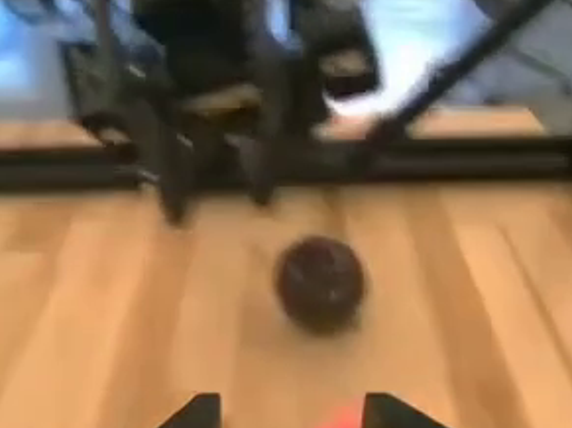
[request] narrower than 0.12 meters, the dark purple fruit @ (321, 281)? Write 1 for yes and 0 for no.
[reply] 1
[request] How far does the camera sit from the dark purple fruit @ (321, 281), in m?
[reply] 0.44 meters
